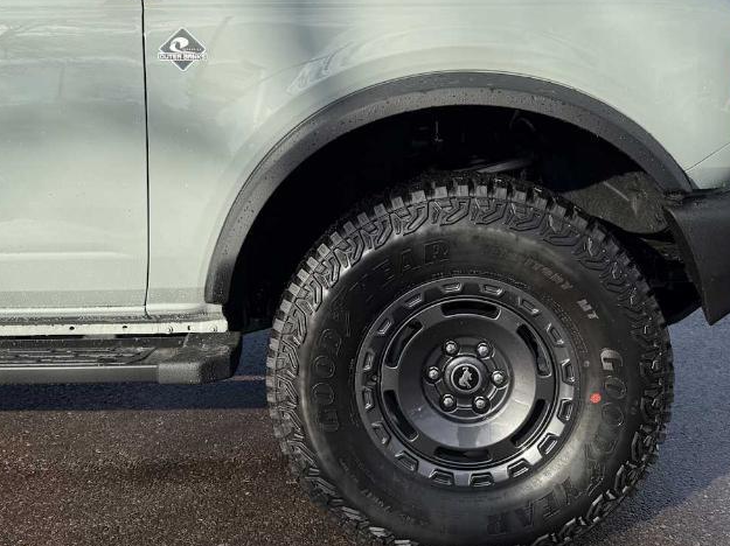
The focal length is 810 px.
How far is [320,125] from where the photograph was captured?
7.08 ft

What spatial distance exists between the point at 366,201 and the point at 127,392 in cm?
186

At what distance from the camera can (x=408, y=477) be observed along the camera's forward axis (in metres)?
2.24

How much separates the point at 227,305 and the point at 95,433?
1.10 meters

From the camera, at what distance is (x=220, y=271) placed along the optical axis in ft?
7.47

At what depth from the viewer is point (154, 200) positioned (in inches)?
88.9

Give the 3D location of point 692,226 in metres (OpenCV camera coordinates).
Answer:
(0.89, -0.13, 2.18)

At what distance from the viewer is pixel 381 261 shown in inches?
84.6

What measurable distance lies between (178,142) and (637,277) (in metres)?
1.29

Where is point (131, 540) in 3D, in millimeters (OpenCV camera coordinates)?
(-677, 776, 2458)

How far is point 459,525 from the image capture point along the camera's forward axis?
7.19ft

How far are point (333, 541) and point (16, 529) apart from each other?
96 cm

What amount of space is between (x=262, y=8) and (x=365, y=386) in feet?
3.48

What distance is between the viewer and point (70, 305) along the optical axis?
2.37 meters

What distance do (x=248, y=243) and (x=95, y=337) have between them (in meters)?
0.52

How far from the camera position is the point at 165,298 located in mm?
2346

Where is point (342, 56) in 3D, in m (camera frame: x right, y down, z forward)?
(-0.06, -0.59, 2.16)

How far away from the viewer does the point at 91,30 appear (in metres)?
2.16
